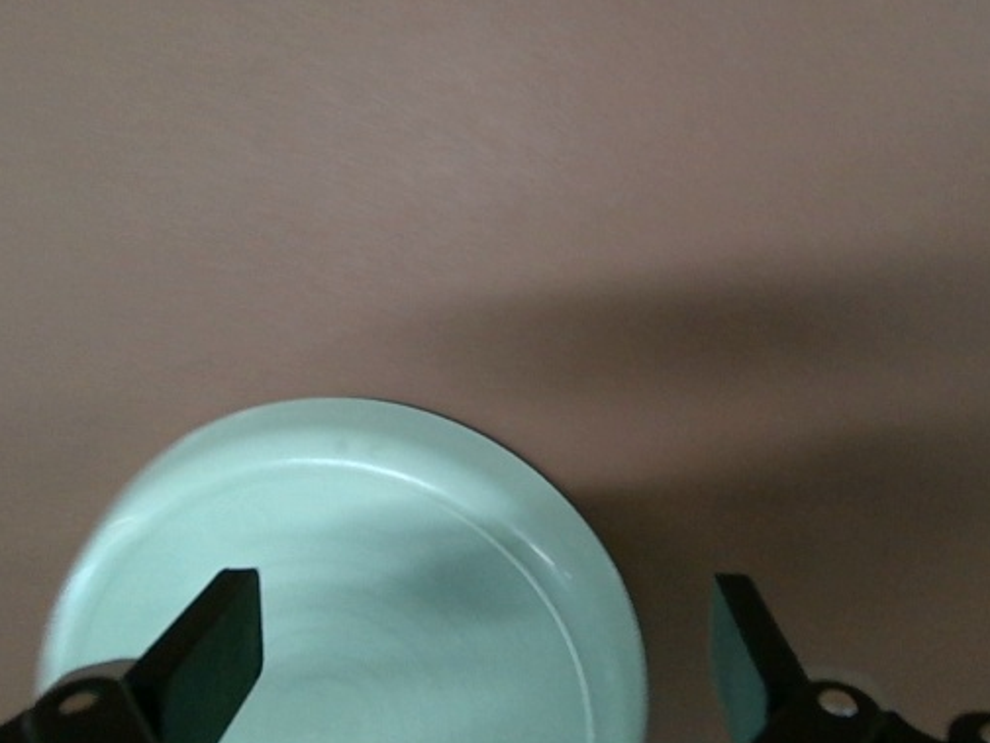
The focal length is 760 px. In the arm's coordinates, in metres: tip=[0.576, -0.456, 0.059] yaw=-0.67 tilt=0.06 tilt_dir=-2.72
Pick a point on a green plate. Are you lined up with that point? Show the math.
Green plate: pixel (447, 616)
Going straight down, the gripper lands at: (501, 515)
Error right in the picture ≈ -0.015 m
Error up in the picture ≈ -0.029 m
Picture right, in the arm's axes = (cos(yaw), sin(yaw)) = (cos(-0.67), sin(-0.67)) = (0.784, -0.621)
Picture up, in the arm's axes = (-sin(yaw), cos(yaw)) = (0.621, 0.784)
Move = error right × picture right + error up × picture up = -0.015 × (0.784, -0.621) + (-0.029) × (0.621, 0.784) = (-0.030, -0.013) m
Target = tip + move = (0.576, -0.456) + (-0.030, -0.013) = (0.546, -0.469) m
Length of the move = √((-0.030)² + (-0.013)²) = 0.033 m
Lined up (within 0.02 m)? 0.033 ≥ 0.02, so no
